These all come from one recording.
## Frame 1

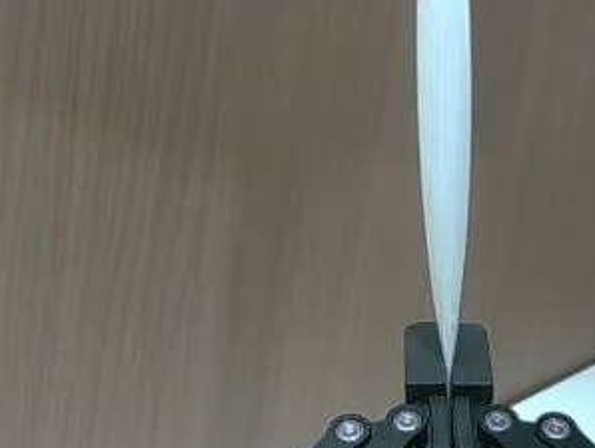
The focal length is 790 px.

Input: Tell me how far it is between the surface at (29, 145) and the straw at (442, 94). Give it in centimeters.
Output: 22.1 centimetres
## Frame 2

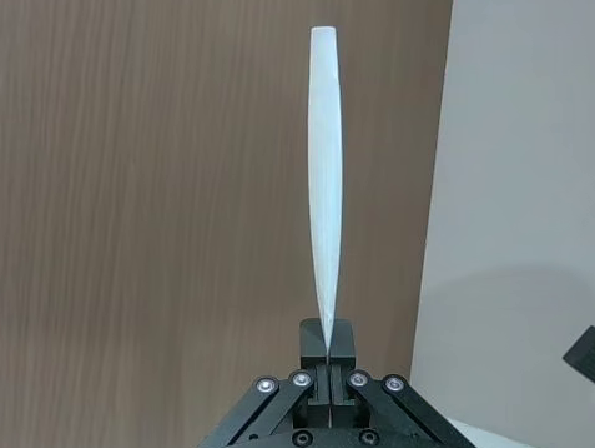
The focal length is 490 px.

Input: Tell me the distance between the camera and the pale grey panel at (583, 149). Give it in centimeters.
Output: 69.8 centimetres
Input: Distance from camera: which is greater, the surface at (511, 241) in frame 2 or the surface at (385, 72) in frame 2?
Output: the surface at (511, 241) in frame 2
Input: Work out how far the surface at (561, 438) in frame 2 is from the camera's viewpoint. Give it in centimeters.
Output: 72.4 centimetres
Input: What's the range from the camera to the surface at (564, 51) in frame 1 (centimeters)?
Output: 57.3 centimetres
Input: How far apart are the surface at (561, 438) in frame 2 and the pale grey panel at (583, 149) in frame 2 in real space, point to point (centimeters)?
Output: 43.0 centimetres
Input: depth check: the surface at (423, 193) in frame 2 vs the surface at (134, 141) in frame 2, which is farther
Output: the surface at (423, 193) in frame 2
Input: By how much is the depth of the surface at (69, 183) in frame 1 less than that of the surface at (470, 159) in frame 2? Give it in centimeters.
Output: 43.7 centimetres
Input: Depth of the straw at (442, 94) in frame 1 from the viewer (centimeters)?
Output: 16.2 centimetres
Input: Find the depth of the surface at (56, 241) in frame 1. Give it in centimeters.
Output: 35.5 centimetres
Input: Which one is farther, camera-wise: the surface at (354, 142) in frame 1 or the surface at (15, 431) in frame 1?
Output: the surface at (354, 142) in frame 1
